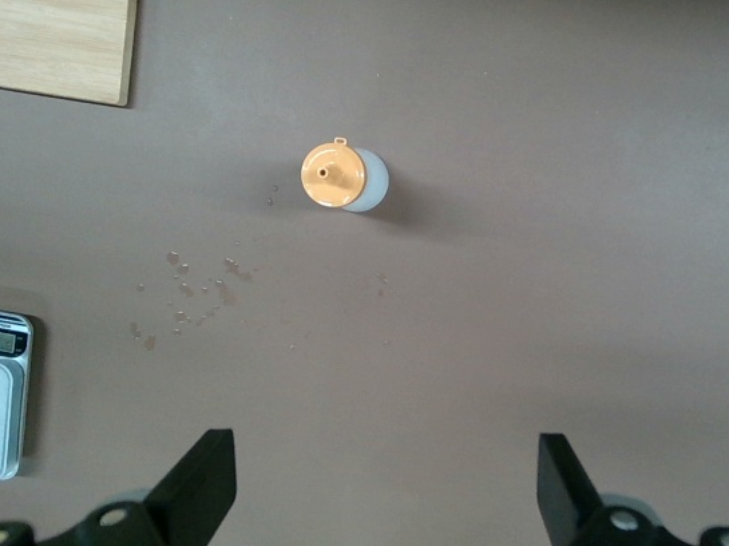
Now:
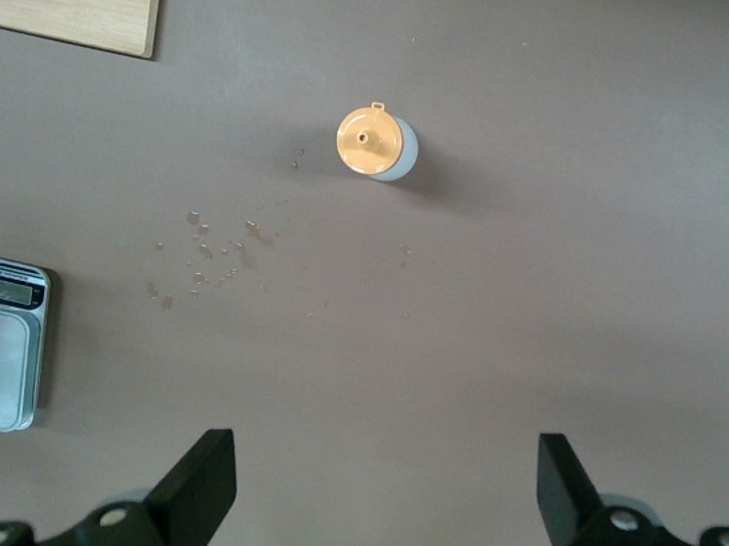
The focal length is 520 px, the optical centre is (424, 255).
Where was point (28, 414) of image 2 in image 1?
[13, 463]
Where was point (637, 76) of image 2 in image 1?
[596, 98]
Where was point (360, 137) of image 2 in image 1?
[321, 172]
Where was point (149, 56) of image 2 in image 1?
[124, 105]
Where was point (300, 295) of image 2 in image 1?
[281, 328]
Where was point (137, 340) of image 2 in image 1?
[121, 382]
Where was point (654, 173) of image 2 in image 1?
[620, 190]
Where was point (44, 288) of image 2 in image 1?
[27, 335]
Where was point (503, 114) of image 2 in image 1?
[469, 141]
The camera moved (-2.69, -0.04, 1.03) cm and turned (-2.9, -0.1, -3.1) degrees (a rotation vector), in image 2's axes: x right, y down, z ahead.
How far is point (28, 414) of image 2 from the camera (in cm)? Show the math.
Same point in image 1: (13, 463)
Lens distortion: small
With the camera's turn undone = (13, 463) rotated by (2.9, 0.1, 3.1) degrees = (12, 411)
Parallax in x = 12 - 28 = -16 px
Pixels from centre = 12 - 424 = -412 px
Depth = (focal length × move right - pixels from centre × move ahead) / parallax = (520 × (-2.69) - (-412) × 1.03) / (-16) = (-1398.8 - (-424.36)) / (-16) = -974.44 / (-16) = 60.9 cm
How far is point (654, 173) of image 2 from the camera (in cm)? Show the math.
Same point in image 1: (620, 190)
Lens distortion: small
With the camera's turn undone = (620, 190) rotated by (2.9, 0.1, 3.1) degrees = (626, 174)
Parallax in x = 626 - 654 = -28 px
Pixels from centre = 626 - 424 = 202 px
Depth = (focal length × move right - pixels from centre × move ahead) / parallax = (520 × (-2.69) - 202 × 1.03) / (-28) = (-1398.8 - 208.06) / (-28) = -1606.86 / (-28) = 57.4 cm
